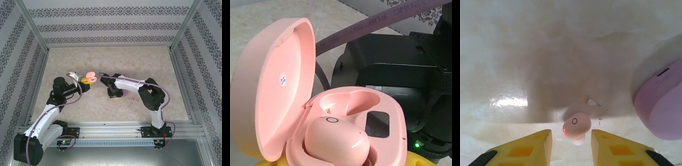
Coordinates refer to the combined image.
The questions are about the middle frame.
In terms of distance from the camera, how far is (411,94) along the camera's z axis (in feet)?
0.554

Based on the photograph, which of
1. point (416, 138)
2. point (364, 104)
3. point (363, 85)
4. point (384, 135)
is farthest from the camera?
point (416, 138)

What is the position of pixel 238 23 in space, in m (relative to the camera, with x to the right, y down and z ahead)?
(-0.237, -0.139, 0.585)

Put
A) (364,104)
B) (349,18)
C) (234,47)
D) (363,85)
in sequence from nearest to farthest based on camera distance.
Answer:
(364,104)
(363,85)
(234,47)
(349,18)

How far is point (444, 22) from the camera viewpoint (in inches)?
7.76

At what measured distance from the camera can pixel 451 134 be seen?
20.2 cm

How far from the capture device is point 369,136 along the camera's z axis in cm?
8.7

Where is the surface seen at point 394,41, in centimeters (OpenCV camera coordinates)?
(3.7, -2.9, 17.4)

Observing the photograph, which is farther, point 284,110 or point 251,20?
point 251,20

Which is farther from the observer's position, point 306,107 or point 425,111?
point 425,111

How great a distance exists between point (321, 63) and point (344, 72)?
1.206 ft

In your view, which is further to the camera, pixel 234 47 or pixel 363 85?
pixel 234 47

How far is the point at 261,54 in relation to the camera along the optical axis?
7.0 centimetres

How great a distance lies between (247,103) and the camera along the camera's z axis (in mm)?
64

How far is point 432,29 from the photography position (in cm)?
77.8

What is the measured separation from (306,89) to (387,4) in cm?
78.2

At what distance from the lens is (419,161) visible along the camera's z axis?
8.2cm

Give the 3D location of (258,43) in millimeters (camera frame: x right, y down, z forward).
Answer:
(-24, -11, 73)

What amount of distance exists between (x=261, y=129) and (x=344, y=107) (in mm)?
44

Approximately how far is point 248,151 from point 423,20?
2.611 ft

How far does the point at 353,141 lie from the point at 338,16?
707 mm

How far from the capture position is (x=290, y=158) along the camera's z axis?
0.080 meters

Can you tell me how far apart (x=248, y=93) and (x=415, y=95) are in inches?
5.05
